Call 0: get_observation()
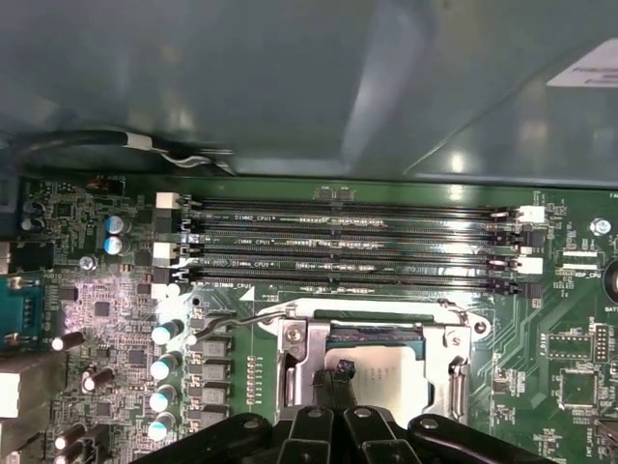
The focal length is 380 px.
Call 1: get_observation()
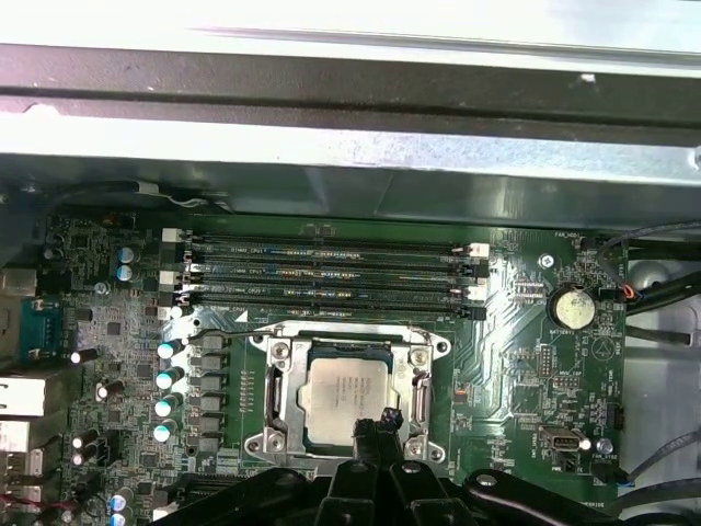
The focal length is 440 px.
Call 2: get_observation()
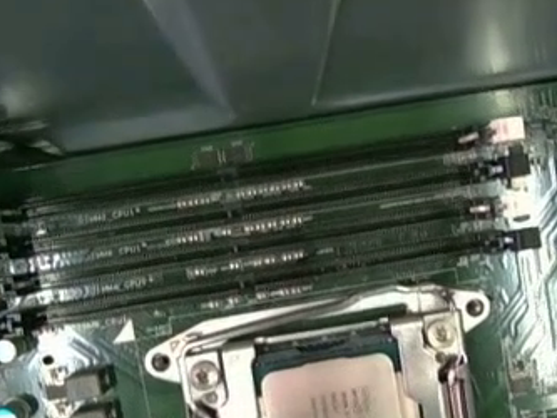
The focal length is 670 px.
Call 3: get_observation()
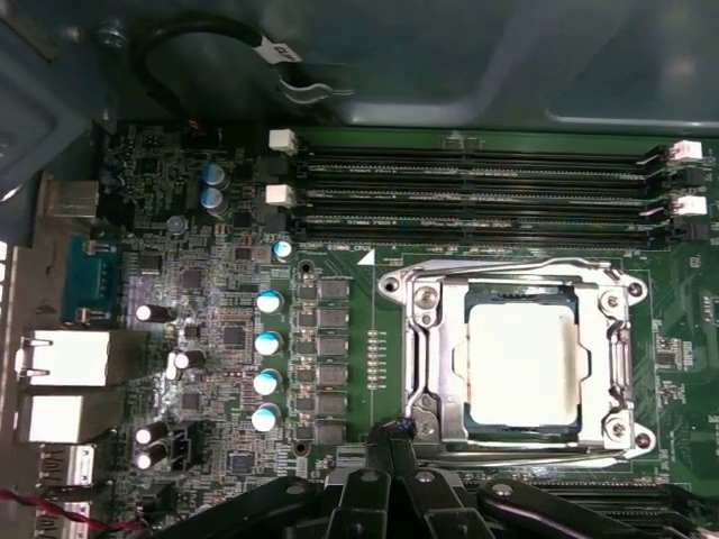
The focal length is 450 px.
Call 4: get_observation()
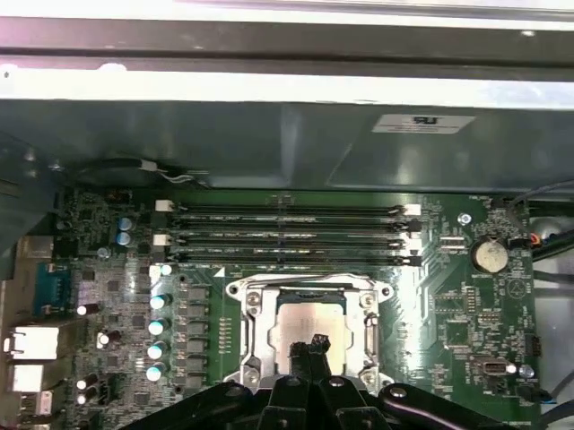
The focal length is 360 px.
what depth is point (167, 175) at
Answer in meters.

0.202 m

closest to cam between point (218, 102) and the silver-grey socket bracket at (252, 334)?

point (218, 102)

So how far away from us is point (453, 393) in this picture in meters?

0.218 m

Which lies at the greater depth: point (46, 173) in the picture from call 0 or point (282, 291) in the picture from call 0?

point (282, 291) in the picture from call 0

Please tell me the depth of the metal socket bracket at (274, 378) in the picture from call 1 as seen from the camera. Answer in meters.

0.221 m

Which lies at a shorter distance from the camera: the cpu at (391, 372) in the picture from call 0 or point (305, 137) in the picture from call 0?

point (305, 137) in the picture from call 0

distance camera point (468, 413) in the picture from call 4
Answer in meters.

0.100 m

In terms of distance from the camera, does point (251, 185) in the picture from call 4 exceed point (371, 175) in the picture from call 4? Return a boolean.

true

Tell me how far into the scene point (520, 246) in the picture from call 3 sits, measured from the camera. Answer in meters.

0.172 m

